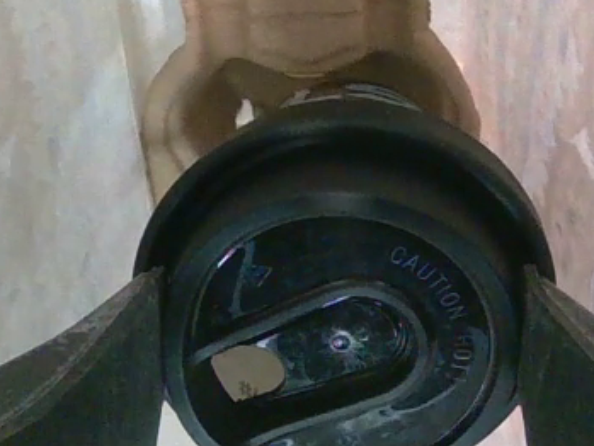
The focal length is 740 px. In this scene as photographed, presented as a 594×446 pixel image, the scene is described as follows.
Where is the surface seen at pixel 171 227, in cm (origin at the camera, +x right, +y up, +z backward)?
(-2.4, -0.1, -14.4)

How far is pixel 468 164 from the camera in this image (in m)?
0.136

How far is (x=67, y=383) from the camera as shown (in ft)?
0.300

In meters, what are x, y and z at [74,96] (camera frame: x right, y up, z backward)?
(-0.074, 0.043, -0.250)

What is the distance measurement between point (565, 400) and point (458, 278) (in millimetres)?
33

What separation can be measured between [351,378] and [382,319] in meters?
0.015

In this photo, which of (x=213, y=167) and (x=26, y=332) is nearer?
(x=213, y=167)

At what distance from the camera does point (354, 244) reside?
134mm

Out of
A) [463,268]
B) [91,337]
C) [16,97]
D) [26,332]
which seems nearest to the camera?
[91,337]

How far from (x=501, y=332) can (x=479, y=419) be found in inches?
0.83

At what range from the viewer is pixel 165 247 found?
14.5 cm

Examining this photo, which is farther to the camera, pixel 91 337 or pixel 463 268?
pixel 463 268

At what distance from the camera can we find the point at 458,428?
0.478ft

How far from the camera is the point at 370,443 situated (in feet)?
0.498

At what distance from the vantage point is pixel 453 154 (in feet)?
0.446

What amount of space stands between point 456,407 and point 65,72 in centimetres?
17.0

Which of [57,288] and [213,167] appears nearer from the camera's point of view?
[213,167]

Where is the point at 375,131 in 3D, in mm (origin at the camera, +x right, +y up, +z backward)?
(15, 17, -136)

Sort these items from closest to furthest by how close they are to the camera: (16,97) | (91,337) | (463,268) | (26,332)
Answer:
(91,337) → (463,268) → (16,97) → (26,332)

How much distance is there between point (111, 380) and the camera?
0.338ft

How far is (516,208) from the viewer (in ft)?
0.452

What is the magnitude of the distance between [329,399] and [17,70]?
15.1cm

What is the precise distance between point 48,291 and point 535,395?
0.663 ft
